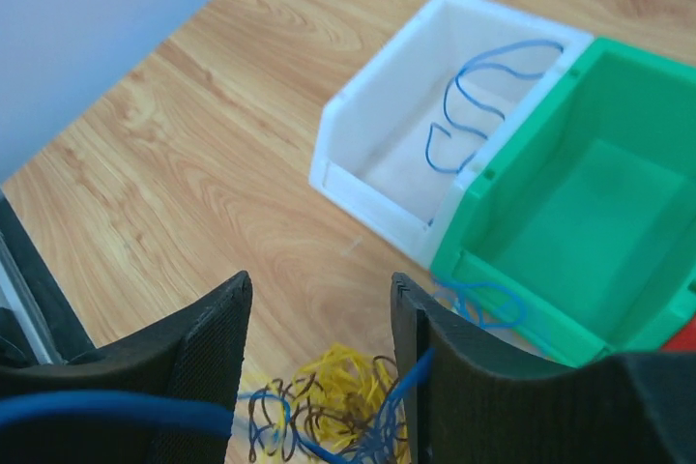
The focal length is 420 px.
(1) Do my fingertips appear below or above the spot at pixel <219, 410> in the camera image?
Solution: above
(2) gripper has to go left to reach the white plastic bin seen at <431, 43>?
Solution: nope
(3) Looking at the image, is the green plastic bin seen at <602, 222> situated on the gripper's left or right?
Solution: right
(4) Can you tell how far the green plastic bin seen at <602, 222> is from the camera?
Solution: 29.2 centimetres
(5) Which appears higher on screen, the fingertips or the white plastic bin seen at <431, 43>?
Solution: the white plastic bin seen at <431, 43>
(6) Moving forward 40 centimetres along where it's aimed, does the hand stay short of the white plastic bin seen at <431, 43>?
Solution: nope
